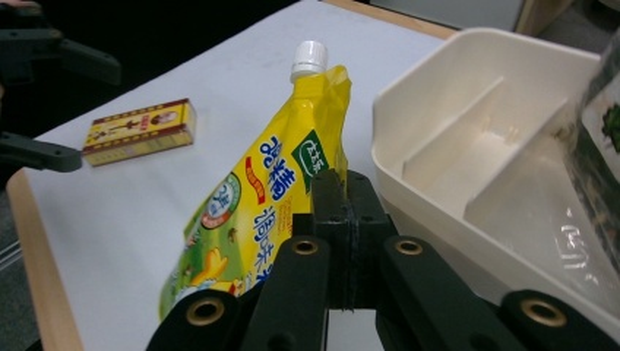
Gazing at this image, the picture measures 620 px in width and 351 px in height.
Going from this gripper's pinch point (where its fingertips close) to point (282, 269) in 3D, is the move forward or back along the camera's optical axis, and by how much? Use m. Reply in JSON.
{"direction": "back", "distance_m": 0.049}

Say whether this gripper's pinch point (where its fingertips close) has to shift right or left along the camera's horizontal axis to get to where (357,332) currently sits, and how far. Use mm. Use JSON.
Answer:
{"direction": "right", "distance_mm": 24}

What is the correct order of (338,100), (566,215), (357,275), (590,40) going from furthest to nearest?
(590,40) → (566,215) → (338,100) → (357,275)

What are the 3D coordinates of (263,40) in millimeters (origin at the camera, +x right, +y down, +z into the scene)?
(-70, -210, 492)

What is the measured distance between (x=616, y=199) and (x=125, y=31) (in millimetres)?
1433

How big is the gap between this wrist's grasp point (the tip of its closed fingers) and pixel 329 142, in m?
0.04

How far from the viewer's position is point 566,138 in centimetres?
23.1

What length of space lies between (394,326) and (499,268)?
171mm

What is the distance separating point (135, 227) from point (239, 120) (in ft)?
0.53

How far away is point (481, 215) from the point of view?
23.8cm

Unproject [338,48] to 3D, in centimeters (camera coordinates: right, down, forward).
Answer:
(4.1, -17.6, 44.2)

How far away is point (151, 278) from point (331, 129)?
0.21 m

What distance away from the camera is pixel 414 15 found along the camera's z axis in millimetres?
1516

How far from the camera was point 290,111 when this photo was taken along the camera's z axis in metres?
0.16

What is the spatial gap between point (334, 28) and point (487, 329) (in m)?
0.50

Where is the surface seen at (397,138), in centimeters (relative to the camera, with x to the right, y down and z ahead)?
(7.4, -3.1, 26.6)

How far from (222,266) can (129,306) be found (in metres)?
0.13

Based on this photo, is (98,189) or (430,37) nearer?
(98,189)

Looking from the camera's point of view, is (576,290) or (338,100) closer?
(338,100)

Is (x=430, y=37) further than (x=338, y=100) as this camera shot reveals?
Yes

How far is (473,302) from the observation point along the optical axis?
5.4 centimetres

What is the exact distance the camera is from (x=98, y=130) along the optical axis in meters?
0.37

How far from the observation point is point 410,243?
7.2 cm

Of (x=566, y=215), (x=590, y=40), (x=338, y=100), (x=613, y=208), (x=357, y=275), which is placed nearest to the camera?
(x=357, y=275)

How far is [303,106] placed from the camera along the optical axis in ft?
0.49

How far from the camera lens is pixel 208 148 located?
1.161ft

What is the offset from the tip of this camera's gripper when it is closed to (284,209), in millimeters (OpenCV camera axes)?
(-21, 10, 40)
